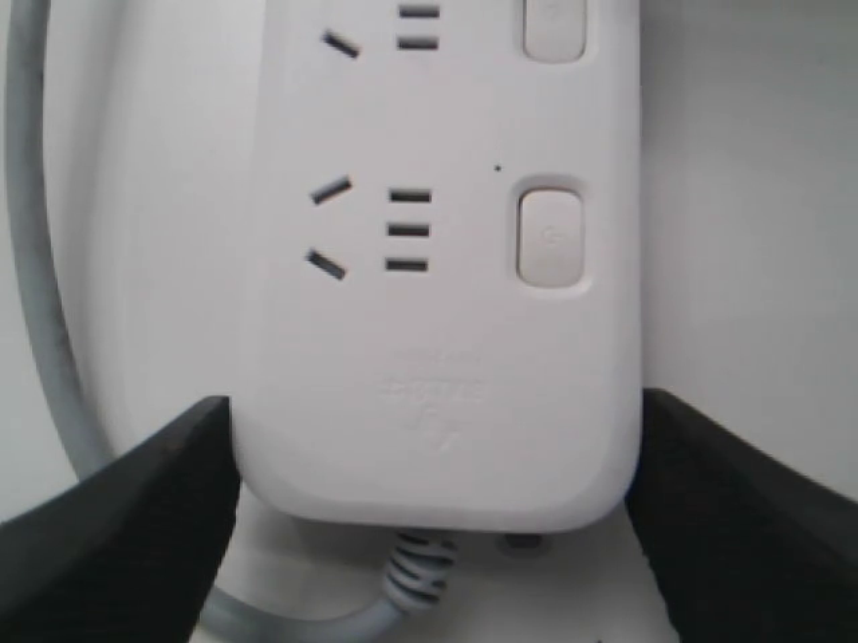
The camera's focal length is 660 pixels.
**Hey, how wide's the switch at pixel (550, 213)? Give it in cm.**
1.1 centimetres

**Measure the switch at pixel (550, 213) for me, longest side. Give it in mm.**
17 millimetres

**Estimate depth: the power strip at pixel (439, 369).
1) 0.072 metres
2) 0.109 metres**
2) 0.109 metres

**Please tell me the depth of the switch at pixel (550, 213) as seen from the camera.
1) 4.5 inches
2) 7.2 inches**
1) 4.5 inches

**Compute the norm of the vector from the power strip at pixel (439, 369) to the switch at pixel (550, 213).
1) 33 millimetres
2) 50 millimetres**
1) 33 millimetres

